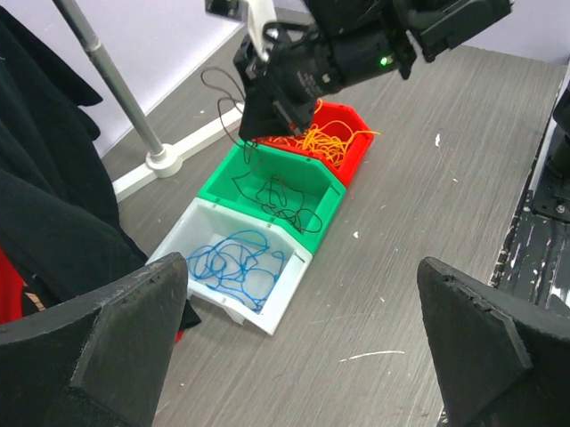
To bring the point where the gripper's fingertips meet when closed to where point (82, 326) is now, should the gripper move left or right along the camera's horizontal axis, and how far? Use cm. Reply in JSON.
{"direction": "left", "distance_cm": 4.9}

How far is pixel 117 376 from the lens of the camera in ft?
0.318

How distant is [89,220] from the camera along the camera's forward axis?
29.4 cm

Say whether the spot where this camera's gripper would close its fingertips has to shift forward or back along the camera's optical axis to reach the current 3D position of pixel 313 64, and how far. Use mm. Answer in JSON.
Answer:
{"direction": "forward", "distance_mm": 193}

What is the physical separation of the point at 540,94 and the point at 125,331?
791mm

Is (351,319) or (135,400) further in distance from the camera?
(351,319)

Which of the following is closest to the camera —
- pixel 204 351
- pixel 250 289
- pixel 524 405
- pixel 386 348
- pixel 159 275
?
pixel 524 405

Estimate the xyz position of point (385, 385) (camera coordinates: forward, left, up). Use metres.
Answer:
(0.444, -0.118, -0.203)

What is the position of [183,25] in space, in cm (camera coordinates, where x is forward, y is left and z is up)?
(83.0, 21.5, 40.1)

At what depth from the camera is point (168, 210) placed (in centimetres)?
65.1

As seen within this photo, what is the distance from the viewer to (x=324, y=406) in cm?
44.3

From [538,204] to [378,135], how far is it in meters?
0.273

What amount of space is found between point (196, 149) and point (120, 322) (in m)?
0.639

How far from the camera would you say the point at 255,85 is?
14.79 inches

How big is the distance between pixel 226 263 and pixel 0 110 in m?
0.315

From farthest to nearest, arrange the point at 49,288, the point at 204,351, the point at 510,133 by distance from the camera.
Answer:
1. the point at 510,133
2. the point at 204,351
3. the point at 49,288

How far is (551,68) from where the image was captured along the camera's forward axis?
2.284 ft

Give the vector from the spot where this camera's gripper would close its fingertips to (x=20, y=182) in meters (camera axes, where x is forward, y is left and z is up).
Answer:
(0.114, 0.182, 0.039)

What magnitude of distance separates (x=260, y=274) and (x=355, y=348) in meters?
0.166

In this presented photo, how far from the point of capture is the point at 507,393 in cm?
7.9

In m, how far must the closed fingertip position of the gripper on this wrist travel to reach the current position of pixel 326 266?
0.403

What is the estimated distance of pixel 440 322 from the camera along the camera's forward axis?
12.0cm

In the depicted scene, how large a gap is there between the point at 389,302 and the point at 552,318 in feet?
1.429

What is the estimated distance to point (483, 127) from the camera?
2.104 ft

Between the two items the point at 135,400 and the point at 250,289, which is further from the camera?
the point at 250,289

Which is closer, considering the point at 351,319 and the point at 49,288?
the point at 49,288

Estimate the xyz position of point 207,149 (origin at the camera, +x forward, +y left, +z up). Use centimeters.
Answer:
(72.0, 14.2, 11.9)
